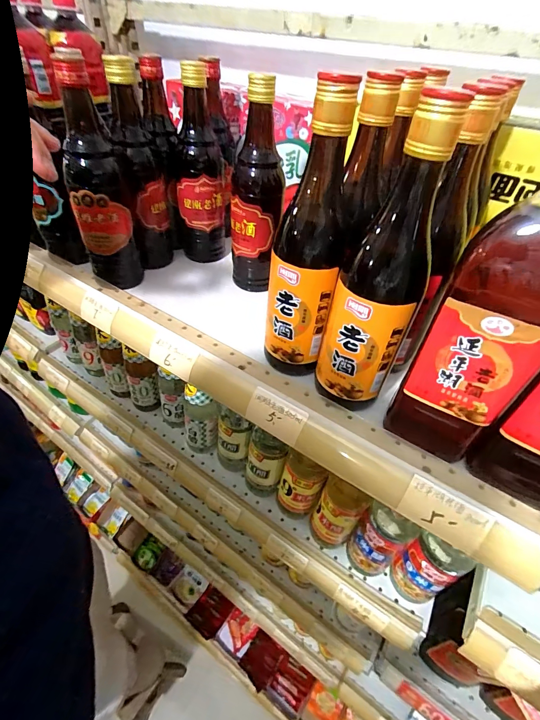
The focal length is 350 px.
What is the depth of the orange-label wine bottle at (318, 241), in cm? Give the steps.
Edges: (348, 73), (281, 371)
Physical size ≈ 27.5 cm
Apparent size = √((348 − 281)² + (371 − 73)²) = 305 px
Distance = focal length × physical size / apparent size = 350 × 27.5 / 305 = 31.6 cm
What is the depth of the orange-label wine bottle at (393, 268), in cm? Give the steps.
Edges: (471, 91), (332, 401)
Physical size ≈ 27.5 cm
Apparent size = √((471 − 332)² + (401 − 91)²) = 340 px
Distance = focal length × physical size / apparent size = 350 × 27.5 / 340 = 28.3 cm
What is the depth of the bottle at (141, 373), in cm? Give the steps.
Edges: (135, 350), (146, 412)
Physical size ≈ 12.0 cm
Apparent size = √((146 − 135)² + (412 − 350)²) = 63 px
Distance = focal length × physical size / apparent size = 350 × 12.0 / 63 = 66.7 cm
